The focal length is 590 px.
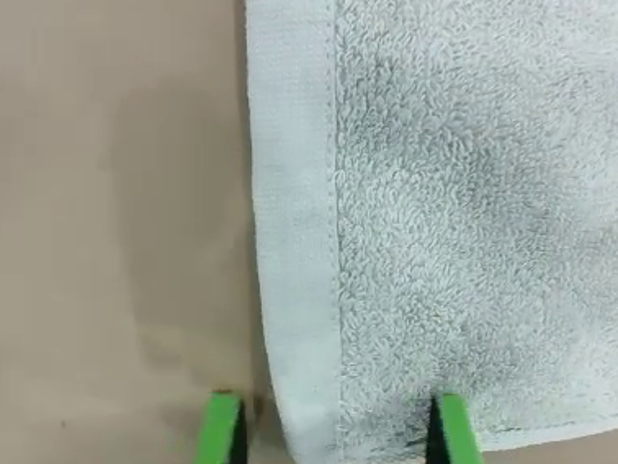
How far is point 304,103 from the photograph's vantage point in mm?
123

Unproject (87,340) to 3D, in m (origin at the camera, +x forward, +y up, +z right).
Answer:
(0.138, -0.026, -0.055)

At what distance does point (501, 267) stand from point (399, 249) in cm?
2.7

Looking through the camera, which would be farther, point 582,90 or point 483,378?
point 483,378

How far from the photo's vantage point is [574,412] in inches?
6.22

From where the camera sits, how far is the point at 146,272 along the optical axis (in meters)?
0.133

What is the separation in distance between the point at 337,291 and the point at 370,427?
42 mm

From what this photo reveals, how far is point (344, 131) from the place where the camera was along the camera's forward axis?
0.126 m

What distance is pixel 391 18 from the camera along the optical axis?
0.389 ft

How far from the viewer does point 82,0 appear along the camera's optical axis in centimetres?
11.2

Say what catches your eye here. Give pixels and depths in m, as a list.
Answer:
- towel [551,151]: 0.131 m

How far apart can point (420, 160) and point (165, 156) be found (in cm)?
5.6

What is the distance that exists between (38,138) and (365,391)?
0.101 metres

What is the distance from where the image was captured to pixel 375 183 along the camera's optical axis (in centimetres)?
13.0

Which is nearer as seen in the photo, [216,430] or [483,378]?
[216,430]

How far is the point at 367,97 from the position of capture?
0.124m

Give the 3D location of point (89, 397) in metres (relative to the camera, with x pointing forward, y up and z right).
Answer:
(0.143, -0.042, -0.058)
